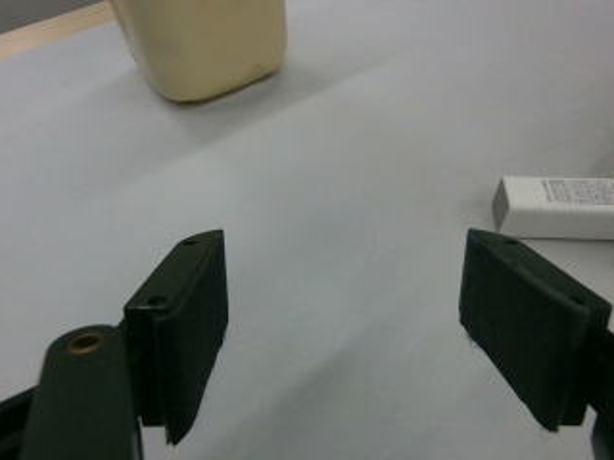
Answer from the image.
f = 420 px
Query: Which of the tube located at x=605, y=206 or the cup located at x=200, y=45 is the shorter distance from the camera?
Result: the tube
Query: Which of the spot at x=277, y=301 or the spot at x=507, y=140 is the shorter distance from the camera?
Result: the spot at x=277, y=301
Query: Which of the spot at x=281, y=129 or the spot at x=520, y=388 is the shorter distance from the camera?
Result: the spot at x=520, y=388
Query: Which of the spot at x=137, y=355 or the spot at x=390, y=91 is the shorter distance from the camera?
Result: the spot at x=137, y=355
